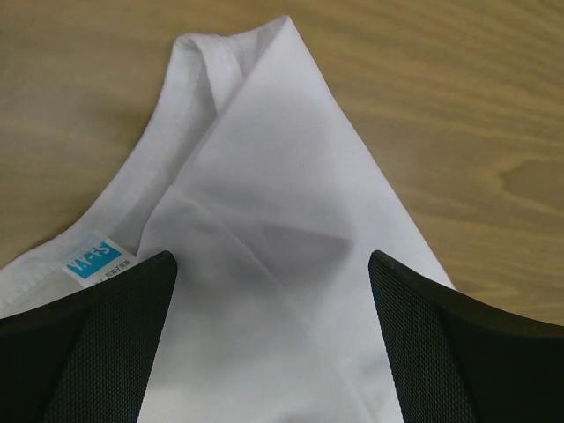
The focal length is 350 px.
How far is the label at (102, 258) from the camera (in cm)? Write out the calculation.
Real span: about 2.2 cm
Edge pixels: (73, 277), (121, 247)
Span in the image = sqrt((121 - 73)^2 + (277 - 247)^2) = 57 px
Distance from the camera = focal length * real span / span in the image = 350 * 2.2 / 57 = 13.5 cm
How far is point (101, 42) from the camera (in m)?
0.127
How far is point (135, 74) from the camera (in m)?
0.133
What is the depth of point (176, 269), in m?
0.153
